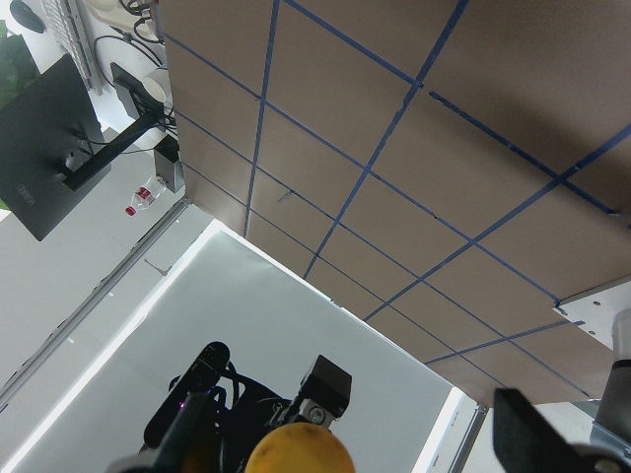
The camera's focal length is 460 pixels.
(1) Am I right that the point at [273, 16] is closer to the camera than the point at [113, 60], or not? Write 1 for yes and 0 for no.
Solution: 1
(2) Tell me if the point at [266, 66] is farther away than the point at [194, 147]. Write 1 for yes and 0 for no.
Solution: 0
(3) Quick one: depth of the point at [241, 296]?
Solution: approximately 2.60 m
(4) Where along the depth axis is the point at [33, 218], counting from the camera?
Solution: approximately 1.24 m
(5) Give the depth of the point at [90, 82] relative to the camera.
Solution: approximately 1.38 m
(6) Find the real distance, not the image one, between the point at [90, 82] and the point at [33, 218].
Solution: approximately 0.45 m
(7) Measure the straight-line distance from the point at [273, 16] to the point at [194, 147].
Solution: approximately 0.57 m
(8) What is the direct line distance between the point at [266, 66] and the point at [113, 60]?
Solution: approximately 0.67 m
